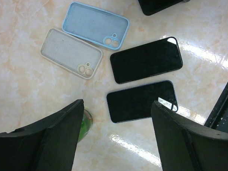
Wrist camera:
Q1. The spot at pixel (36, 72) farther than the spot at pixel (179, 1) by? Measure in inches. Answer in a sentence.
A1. The extra depth of the spot at pixel (36, 72) over the spot at pixel (179, 1) is 2.6 inches.

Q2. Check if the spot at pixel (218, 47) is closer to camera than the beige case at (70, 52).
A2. yes

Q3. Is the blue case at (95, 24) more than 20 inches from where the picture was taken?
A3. no

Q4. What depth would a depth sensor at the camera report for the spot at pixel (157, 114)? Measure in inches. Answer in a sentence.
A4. Looking through the camera, the spot at pixel (157, 114) is about 4.9 inches away.

